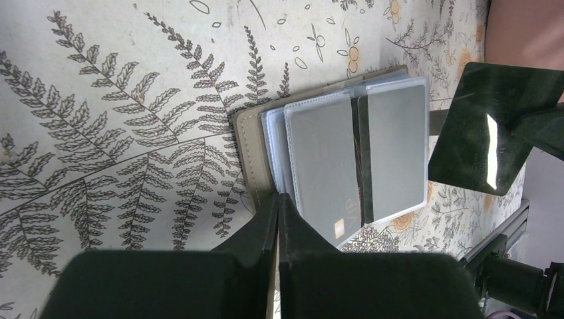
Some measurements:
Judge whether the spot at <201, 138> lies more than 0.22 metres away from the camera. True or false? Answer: False.
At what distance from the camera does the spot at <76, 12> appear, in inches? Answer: About 4 inches.
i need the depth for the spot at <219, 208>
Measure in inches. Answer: About 5 inches.
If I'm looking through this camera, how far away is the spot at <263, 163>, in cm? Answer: About 14 centimetres.
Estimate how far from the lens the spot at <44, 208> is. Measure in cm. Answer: About 9 centimetres.
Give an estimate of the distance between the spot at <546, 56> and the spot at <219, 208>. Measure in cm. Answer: About 36 centimetres.
